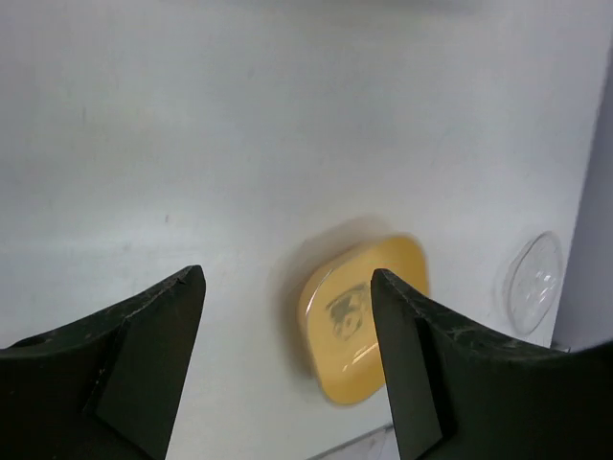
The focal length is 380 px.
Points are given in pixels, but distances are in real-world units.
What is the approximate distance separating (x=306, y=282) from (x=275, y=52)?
17.8cm

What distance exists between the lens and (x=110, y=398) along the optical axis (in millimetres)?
80

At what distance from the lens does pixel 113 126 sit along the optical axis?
0.21m

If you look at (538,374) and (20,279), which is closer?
(538,374)

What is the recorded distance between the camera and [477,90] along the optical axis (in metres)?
0.39

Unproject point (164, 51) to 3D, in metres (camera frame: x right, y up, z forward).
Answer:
(-0.080, 0.108, 0.220)

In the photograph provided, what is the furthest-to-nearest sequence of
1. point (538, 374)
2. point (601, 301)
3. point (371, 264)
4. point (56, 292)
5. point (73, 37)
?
point (601, 301), point (371, 264), point (56, 292), point (73, 37), point (538, 374)

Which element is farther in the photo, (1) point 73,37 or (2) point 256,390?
(2) point 256,390

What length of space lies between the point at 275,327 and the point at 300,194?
111 mm

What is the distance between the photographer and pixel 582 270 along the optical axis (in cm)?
66.4

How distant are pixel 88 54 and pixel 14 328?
0.16 meters

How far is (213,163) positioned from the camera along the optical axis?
9.88 inches

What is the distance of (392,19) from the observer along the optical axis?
0.31 metres

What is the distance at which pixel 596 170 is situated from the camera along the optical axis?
0.64 m

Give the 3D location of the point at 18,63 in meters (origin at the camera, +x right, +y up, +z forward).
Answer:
(-0.140, 0.085, 0.186)

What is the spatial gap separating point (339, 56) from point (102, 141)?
0.597 feet

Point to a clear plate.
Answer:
(532, 283)

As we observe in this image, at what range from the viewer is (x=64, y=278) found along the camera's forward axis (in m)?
0.22
